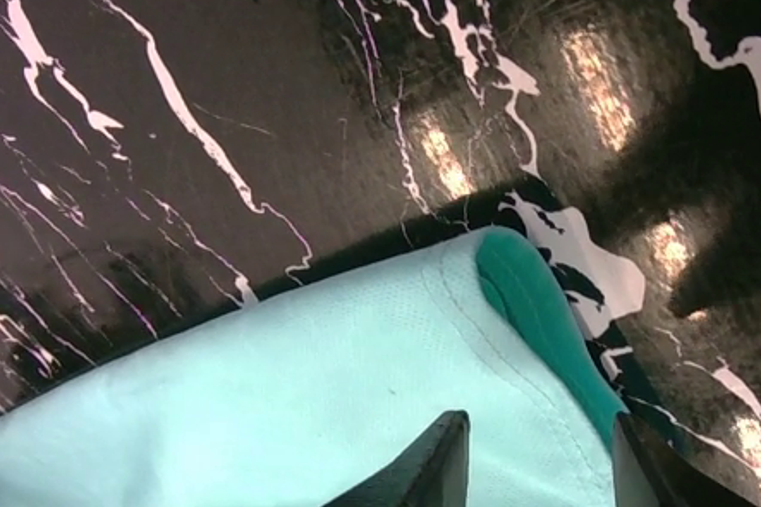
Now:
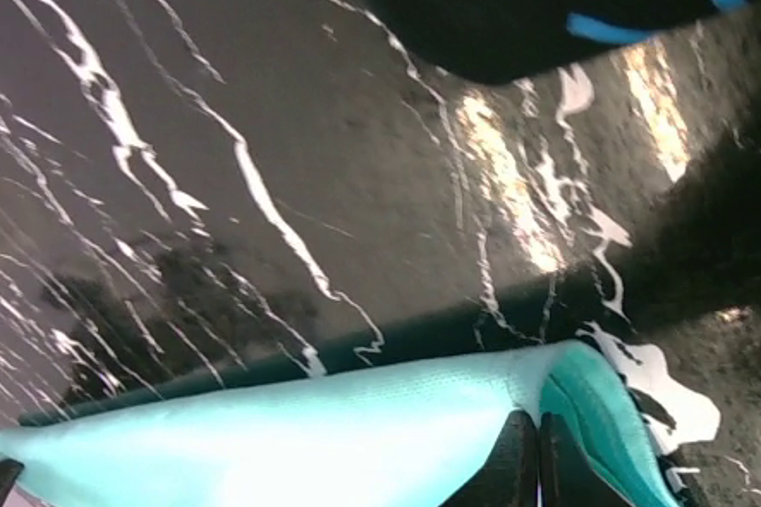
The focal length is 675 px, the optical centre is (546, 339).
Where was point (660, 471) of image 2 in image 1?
[592, 358]
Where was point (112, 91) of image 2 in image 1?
[13, 0]
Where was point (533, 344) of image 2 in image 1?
[458, 231]
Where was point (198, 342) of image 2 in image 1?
[129, 292]
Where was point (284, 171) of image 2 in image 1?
[196, 68]
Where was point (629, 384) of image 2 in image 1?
[554, 258]
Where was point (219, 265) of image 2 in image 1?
[141, 194]
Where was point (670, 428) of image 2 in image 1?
[599, 304]
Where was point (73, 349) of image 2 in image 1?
[1, 325]
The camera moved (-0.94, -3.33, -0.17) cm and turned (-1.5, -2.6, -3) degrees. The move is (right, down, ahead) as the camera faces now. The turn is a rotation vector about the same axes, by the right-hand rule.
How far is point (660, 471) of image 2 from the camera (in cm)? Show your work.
In image 1: (592, 358)
Lens distortion: small
Without the rotation = (592, 358) rotated by (1.5, 2.6, 3) degrees = (622, 344)
Disparity in y = 344 - 471 = -127 px
Pixels from centre = 344 - 339 = 5 px
Depth = (focal length * move down - pixels from centre * move ahead) / disparity = (675 * (-3.33) - 5 * (-0.17)) / (-127) = (-2247.75 - (-0.85)) / (-127) = -2246.9 / (-127) = 17.7 cm
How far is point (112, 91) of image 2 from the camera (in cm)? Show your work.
In image 1: (13, 0)
Lens distortion: small
Without the rotation = (13, 0) rotated by (1.5, 2.6, 3) degrees = (72, -37)
Disparity in y = -37 - 91 = -128 px
Pixels from centre = -37 - 339 = -376 px
Depth = (focal length * move down - pixels from centre * move ahead) / disparity = (675 * (-3.33) - (-376) * (-0.17)) / (-128) = (-2247.75 - 63.92) / (-128) = -2311.67 / (-128) = 18.1 cm
